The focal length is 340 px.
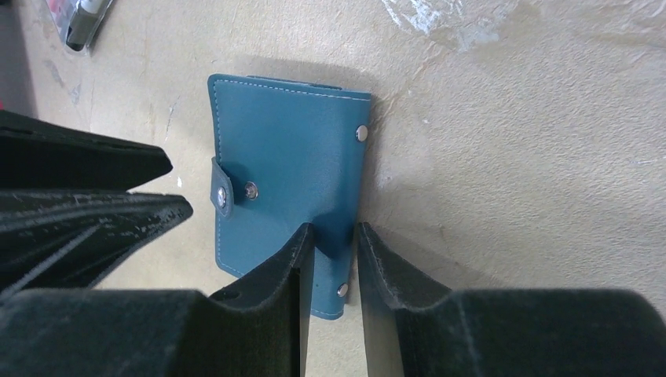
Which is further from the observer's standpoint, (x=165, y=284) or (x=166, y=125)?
(x=165, y=284)

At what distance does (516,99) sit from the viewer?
0.108 m

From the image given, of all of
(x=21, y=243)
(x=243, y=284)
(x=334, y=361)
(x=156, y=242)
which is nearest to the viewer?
(x=243, y=284)

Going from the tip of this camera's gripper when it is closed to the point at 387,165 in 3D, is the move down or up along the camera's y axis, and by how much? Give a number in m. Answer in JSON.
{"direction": "up", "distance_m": 0.027}

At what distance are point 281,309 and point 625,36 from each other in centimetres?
11.3

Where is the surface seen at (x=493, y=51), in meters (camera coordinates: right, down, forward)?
(0.050, -0.046, 0.109)

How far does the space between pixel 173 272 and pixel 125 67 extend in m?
0.154

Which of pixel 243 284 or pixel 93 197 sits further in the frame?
pixel 93 197

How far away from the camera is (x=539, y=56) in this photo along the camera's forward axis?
0.102 m

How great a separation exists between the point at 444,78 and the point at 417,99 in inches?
0.47

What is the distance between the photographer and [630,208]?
3.87 inches

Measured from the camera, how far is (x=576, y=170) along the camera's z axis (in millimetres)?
104

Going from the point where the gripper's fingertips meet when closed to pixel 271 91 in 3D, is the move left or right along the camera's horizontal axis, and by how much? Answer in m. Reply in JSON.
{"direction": "left", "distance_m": 0.027}

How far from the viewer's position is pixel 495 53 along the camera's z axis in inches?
4.28

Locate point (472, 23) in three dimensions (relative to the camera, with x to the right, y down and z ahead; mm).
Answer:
(43, -56, 111)

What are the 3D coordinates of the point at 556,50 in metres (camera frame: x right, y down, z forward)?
(0.064, -0.043, 0.100)

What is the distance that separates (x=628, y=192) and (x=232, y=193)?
15.3 centimetres

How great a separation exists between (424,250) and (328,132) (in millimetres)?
62

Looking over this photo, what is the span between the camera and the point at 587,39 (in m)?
0.095

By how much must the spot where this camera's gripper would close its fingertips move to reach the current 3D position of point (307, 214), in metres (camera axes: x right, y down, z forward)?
(-0.013, -0.006, 0.004)

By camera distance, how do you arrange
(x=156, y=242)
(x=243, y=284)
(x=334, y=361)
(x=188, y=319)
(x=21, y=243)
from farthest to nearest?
1. (x=156, y=242)
2. (x=334, y=361)
3. (x=21, y=243)
4. (x=243, y=284)
5. (x=188, y=319)

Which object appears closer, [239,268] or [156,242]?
[239,268]

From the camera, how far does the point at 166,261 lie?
266mm

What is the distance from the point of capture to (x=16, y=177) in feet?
0.428

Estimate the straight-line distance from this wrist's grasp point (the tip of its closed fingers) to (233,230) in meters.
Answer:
0.064

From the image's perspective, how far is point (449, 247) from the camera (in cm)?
13.2

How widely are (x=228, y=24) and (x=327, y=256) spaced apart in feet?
0.412
